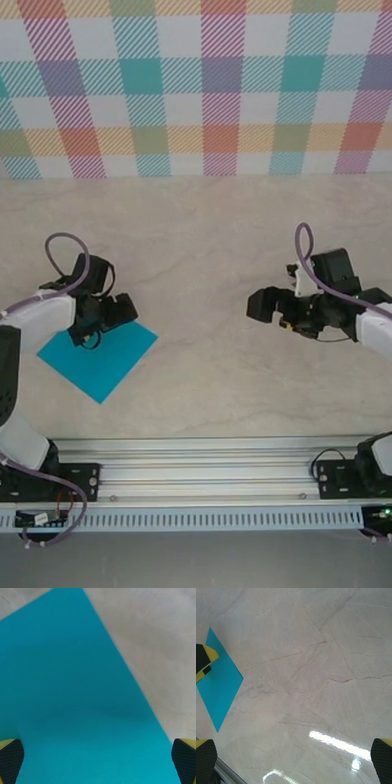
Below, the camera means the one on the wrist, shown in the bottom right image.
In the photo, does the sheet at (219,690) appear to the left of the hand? Yes.
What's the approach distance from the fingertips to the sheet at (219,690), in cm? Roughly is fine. 27 cm.
